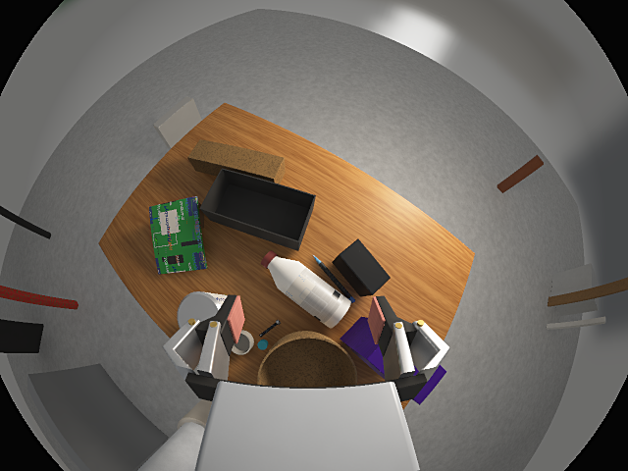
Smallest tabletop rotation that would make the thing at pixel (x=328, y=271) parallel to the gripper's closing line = 49 deg
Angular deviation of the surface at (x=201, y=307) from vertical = 90 deg
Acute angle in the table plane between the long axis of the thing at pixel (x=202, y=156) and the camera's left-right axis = 17 deg
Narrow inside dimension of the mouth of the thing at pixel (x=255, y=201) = 85 mm
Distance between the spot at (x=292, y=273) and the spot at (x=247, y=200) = 186 mm
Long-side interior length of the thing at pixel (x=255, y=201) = 185 mm
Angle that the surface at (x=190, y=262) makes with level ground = 20 deg
